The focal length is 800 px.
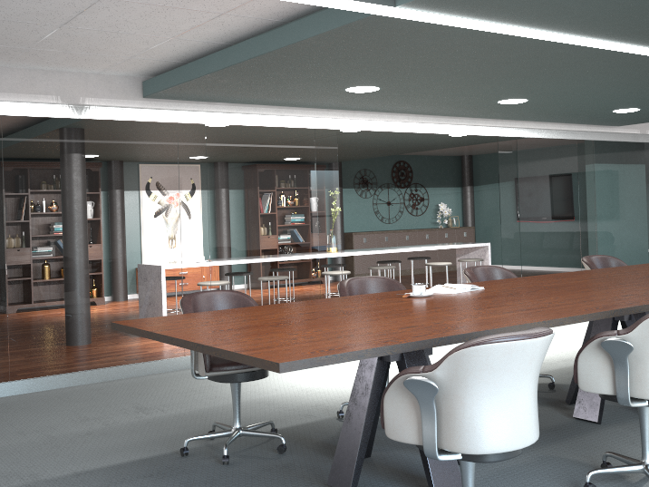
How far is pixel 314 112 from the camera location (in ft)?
22.1

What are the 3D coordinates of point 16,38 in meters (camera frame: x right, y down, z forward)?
(-1.74, -1.16, 4.55)

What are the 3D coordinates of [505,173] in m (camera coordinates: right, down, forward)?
(1.86, -0.72, 8.22)

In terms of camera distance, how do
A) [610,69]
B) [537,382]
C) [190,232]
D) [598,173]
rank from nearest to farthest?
[537,382], [610,69], [190,232], [598,173]

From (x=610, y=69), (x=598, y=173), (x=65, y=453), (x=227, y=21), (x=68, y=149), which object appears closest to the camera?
(x=65, y=453)

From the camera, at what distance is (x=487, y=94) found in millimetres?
6244

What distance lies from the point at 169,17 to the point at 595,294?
2571 millimetres

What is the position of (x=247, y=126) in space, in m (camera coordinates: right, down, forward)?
(-0.62, -0.95, 6.49)

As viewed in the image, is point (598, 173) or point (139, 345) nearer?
point (139, 345)

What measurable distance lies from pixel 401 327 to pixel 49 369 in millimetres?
3492

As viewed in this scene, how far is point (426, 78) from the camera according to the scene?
17.7 feet

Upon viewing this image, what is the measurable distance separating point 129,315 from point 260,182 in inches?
58.9

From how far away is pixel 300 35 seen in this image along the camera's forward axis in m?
4.12

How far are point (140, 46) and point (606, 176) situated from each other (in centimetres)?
616

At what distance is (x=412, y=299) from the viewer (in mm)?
3889

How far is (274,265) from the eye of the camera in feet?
21.8

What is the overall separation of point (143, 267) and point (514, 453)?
4.03 meters

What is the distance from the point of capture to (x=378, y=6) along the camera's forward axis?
11.3ft

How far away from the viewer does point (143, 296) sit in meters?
6.01

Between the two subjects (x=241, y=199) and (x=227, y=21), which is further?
(x=241, y=199)

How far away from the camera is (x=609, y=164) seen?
920 centimetres

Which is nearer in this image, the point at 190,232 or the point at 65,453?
the point at 65,453

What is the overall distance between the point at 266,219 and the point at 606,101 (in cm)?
310
